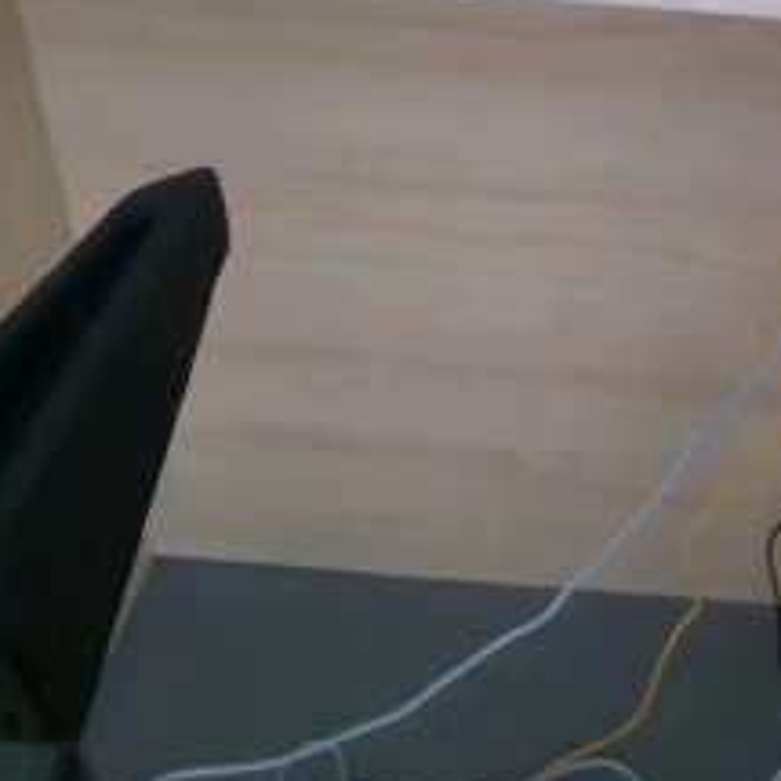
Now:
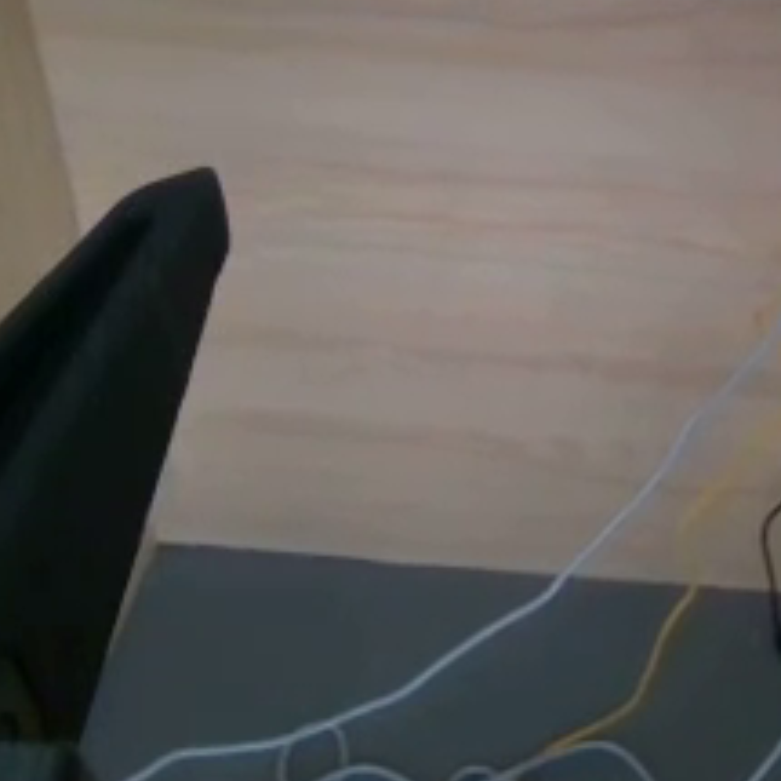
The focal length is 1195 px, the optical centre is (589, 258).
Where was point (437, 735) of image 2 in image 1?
[438, 754]
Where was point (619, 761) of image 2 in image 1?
[623, 779]
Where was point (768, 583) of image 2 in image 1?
[773, 596]
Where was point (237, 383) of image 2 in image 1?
[235, 396]
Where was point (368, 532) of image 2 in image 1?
[368, 545]
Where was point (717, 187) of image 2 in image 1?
[722, 199]
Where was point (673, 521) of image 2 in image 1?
[677, 535]
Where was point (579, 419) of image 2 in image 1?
[581, 433]
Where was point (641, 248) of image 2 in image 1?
[644, 261]
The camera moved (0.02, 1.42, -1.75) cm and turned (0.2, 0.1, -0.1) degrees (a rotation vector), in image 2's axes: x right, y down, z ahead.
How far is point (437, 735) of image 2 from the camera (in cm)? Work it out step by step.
Same point in image 1: (438, 754)
Lens distortion: small
Corrected for the turn = (438, 754) rotated by (-0.2, -0.1, 0.1) degrees = (435, 759)
Parallax in y = 759 - 735 = 24 px
Pixels from centre = 759 - 258 = 501 px
Depth = (focal length * move down - pixels from centre * move ahead) / parallax = (1195 * 1.42 - 501 * (-1.75)) / 24 = (1696.9 - (-876.75)) / 24 = 2573.65 / 24 = 107.2 cm
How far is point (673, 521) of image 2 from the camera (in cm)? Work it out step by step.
Same point in image 1: (677, 535)
Lens distortion: small
Corrected for the turn = (677, 535) rotated by (-0.2, -0.1, 0.1) degrees = (674, 540)
Parallax in y = 540 - 521 = 19 px
Pixels from centre = 540 - 258 = 282 px
Depth = (focal length * move down - pixels from centre * move ahead) / parallax = (1195 * 1.42 - 282 * (-1.75)) / 19 = (1696.9 - (-493.5)) / 19 = 2190.4 / 19 = 115.3 cm
